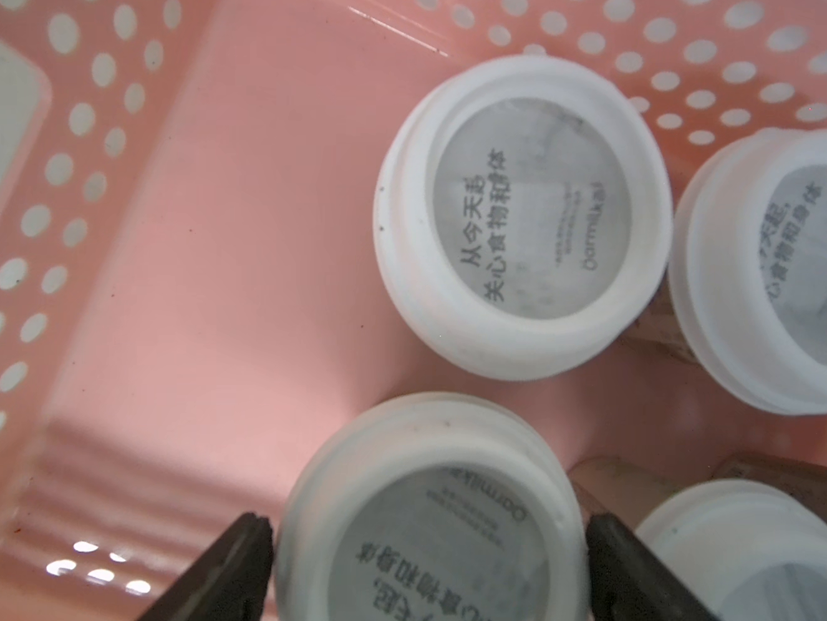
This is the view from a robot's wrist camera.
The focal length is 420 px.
the white-lidded cup at pixel 522,197 width estimate = 0.069 meters.
measured distance the pink basket at pixel 6,532 to the white-lidded cup at pixel 522,197 = 0.198 meters.
the white-lidded cup at pixel 522,197 camera depth = 0.098 meters.
